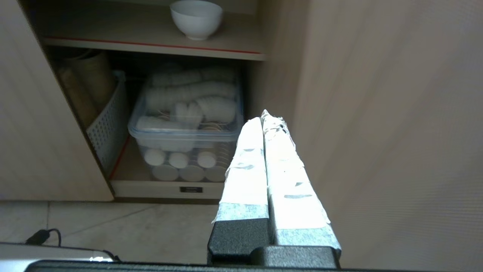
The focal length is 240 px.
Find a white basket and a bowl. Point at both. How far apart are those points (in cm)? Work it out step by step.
White basket: at (108, 129), depth ≈ 73.3 cm
Bowl: at (198, 27), depth ≈ 52.9 cm
Gap across the image ≈ 37.7 cm
Depth gap = 73.3 − 52.9 = 20.4 cm
Straight-line distance = √(gap across the image² + depth gap²) = √(37.7² + 20.4²) = 42.9 cm
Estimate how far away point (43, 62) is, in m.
0.420
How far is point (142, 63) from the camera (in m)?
0.950
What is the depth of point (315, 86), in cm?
28.6
